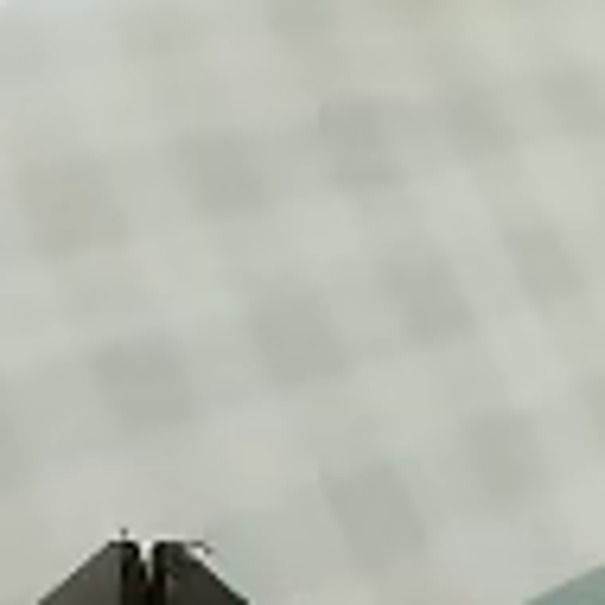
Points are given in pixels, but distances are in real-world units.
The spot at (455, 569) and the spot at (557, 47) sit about 0.30 meters from each other.
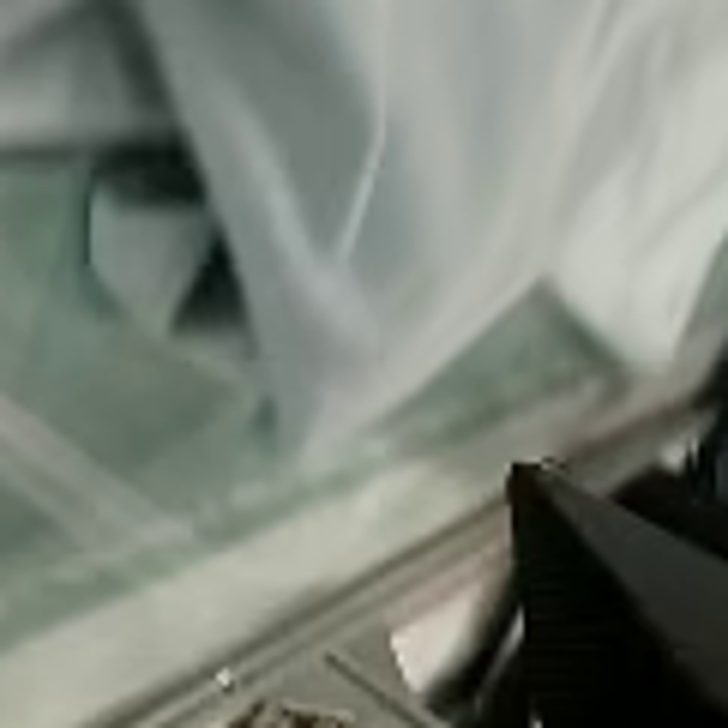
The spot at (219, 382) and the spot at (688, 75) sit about 0.25 meters from each other.
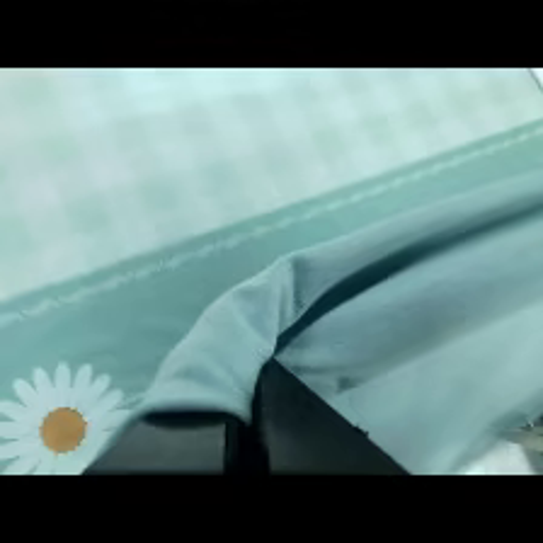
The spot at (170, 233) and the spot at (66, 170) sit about 0.12 meters from each other.
